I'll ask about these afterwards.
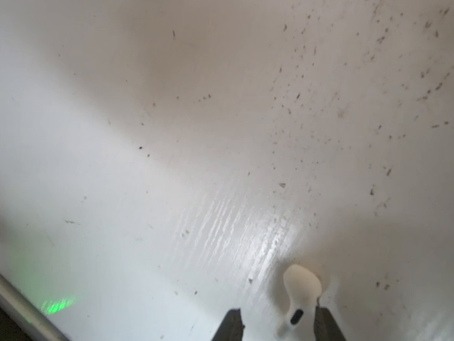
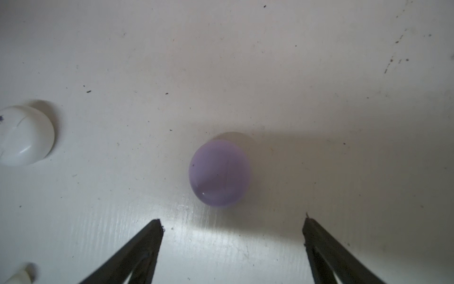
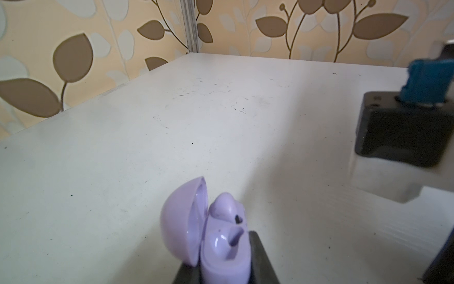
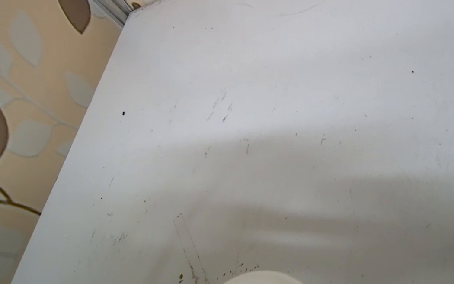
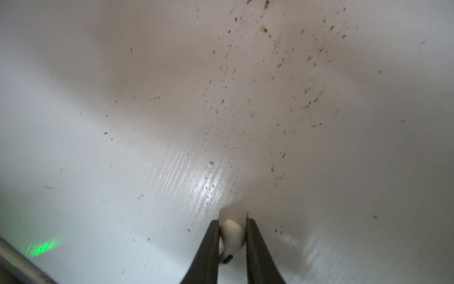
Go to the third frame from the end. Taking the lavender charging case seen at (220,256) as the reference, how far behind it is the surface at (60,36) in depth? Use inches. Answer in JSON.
{"result_in": 12.5}
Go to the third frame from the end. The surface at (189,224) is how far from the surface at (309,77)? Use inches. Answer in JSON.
{"result_in": 18.3}
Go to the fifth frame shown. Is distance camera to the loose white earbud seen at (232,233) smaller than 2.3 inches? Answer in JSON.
{"result": false}
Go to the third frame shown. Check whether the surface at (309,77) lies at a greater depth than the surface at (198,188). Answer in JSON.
{"result": true}
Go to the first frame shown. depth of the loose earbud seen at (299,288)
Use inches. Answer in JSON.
{"result_in": 4.0}
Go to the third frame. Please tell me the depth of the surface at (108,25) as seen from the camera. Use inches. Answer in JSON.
{"result_in": 18.3}
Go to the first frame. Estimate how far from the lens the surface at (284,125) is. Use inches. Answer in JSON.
{"result_in": 4.4}
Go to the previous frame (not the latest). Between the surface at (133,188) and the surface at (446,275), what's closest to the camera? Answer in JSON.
{"result": "surface at (446,275)"}
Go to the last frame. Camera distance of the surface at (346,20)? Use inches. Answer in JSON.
{"result_in": 3.4}
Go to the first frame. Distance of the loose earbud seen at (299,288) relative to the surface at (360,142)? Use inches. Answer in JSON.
{"result_in": 2.4}
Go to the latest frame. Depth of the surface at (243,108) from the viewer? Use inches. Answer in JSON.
{"result_in": 3.8}
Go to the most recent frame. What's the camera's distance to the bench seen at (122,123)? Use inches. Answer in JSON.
{"result_in": 4.2}
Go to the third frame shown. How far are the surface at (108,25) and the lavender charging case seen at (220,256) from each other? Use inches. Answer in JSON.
{"result_in": 23.8}
